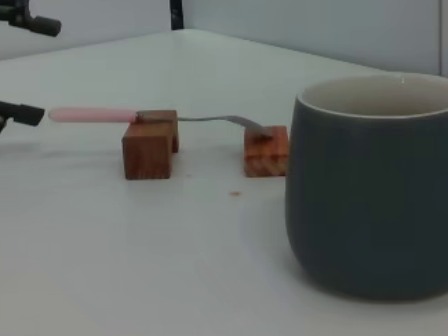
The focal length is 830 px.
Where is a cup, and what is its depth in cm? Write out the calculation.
Pixel: (389, 212)
Edge pixels: (410, 75), (410, 299)
Apparent size = 299 − 75 = 224 px
Actual size ≈ 10.8 cm
Depth = focal length × actual size ÷ apparent size = 830 × 10.8 ÷ 224 = 40.0 cm
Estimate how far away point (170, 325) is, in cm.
36.7
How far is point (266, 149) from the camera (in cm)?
54.2
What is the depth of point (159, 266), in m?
0.42
